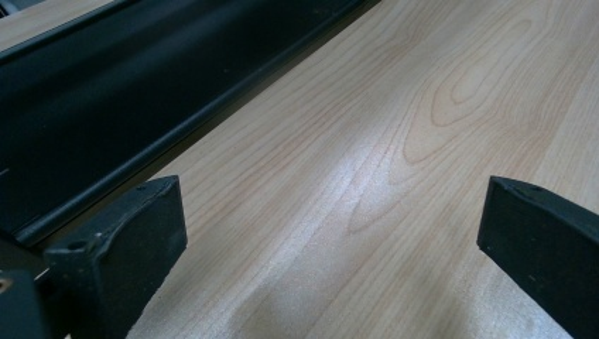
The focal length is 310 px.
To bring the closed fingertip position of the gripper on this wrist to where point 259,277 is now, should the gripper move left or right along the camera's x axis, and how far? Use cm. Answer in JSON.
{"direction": "left", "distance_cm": 2.7}

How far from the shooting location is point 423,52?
0.230 m

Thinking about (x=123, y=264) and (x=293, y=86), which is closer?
(x=123, y=264)

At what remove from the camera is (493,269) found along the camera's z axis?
0.405 ft

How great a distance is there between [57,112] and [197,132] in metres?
0.107

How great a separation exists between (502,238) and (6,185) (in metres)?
0.239

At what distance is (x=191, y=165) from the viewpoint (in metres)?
0.181

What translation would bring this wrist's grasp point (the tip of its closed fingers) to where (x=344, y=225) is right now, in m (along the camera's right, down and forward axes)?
(0.011, 0.018, 0.030)

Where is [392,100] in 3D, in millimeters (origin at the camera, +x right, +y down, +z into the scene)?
(60, -45, 198)

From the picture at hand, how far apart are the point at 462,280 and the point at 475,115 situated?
10.5 cm

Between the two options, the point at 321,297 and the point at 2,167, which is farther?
the point at 2,167

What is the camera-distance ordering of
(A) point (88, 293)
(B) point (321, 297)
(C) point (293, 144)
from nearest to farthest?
(A) point (88, 293) < (B) point (321, 297) < (C) point (293, 144)

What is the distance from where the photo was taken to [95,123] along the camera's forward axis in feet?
0.661

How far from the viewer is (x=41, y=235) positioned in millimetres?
145

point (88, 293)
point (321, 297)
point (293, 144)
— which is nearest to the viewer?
point (88, 293)

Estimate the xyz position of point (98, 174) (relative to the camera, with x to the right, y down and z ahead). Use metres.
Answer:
(-0.112, 0.003, 0.170)

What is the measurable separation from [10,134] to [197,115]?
0.128 m

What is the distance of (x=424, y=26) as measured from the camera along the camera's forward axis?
0.255 meters

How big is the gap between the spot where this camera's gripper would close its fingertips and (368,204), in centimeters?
4.4

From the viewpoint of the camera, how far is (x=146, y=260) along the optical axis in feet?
0.245

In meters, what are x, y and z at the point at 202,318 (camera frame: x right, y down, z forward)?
(-0.040, 0.061, 0.125)

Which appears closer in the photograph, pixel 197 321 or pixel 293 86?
pixel 197 321

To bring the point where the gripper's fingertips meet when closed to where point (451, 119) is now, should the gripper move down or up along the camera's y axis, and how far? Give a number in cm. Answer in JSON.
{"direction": "up", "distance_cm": 3.7}

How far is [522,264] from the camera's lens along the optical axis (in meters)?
0.075

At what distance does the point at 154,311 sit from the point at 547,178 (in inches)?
7.50

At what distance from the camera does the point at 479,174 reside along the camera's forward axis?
15.3cm

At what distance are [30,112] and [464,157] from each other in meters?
0.288
